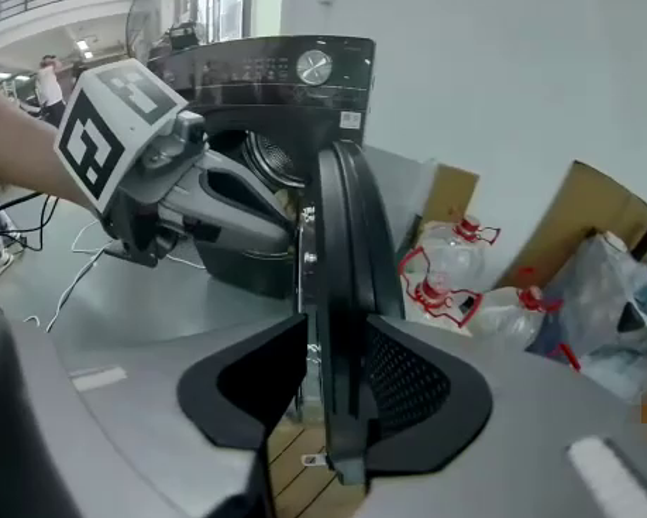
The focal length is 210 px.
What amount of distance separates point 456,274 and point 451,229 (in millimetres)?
153

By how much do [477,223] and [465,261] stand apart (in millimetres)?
130

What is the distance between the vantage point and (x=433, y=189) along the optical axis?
887mm

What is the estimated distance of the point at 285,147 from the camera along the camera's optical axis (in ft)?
1.388

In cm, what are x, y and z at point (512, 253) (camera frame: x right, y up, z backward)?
(89.5, -1.2, -81.0)

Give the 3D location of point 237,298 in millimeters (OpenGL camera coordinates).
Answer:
(-351, -168, -865)

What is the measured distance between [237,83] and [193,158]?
1.107ft

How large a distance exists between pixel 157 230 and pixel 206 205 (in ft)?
0.191

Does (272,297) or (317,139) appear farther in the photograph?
(272,297)

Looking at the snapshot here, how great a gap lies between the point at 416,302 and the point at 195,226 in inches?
18.05

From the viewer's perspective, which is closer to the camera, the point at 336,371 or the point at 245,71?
the point at 336,371

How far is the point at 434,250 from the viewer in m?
0.628

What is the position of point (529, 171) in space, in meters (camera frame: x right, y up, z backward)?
(0.826, 0.312, -0.586)

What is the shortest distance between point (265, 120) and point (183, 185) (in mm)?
347

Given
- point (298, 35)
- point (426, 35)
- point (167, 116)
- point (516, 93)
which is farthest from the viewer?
point (426, 35)

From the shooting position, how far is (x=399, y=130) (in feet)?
2.794

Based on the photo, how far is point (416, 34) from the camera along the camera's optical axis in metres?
0.529

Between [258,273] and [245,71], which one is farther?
[258,273]

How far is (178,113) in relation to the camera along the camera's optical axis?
0.123 metres

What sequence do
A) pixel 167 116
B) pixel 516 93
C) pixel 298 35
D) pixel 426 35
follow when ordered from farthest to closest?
pixel 426 35
pixel 516 93
pixel 298 35
pixel 167 116

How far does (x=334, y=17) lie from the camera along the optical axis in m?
0.657

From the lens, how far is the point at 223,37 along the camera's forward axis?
152.4cm

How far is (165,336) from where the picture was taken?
2.341 feet
